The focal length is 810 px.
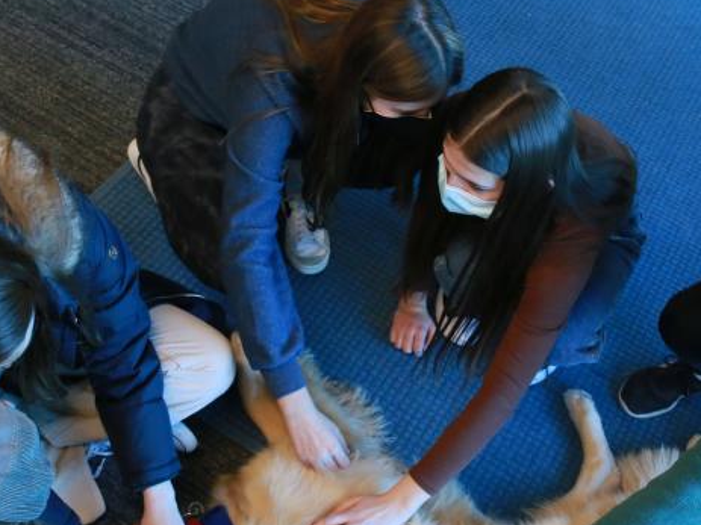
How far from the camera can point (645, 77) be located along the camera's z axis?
2.49m

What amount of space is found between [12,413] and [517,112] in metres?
0.83

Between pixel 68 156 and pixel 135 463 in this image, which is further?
pixel 68 156

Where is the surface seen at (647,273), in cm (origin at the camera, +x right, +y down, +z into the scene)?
(74, 3, 214)

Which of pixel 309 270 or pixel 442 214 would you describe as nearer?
pixel 442 214

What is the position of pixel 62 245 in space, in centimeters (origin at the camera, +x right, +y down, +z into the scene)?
(-44, -3, 122)

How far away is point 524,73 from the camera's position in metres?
1.29

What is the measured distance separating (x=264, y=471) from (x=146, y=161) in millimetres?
729

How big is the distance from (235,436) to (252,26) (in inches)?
35.0

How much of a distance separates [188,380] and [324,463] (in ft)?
1.10

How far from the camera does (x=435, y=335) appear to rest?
1.84 meters

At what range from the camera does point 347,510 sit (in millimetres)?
1517

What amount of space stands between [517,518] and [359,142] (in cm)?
88

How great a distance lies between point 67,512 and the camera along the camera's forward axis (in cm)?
151

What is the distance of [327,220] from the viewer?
2.04 metres

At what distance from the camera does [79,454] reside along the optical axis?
162 centimetres

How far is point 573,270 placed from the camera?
4.84 feet

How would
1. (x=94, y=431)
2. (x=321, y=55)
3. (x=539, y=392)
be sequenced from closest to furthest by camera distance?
(x=321, y=55), (x=94, y=431), (x=539, y=392)

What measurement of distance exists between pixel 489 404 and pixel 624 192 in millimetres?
449

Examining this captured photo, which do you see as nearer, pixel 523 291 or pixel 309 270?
pixel 523 291

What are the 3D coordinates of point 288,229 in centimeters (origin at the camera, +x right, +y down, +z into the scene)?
(-15, -8, 191)

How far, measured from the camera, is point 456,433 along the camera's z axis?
1521 millimetres

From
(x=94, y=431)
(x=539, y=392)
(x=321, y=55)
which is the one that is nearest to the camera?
(x=321, y=55)
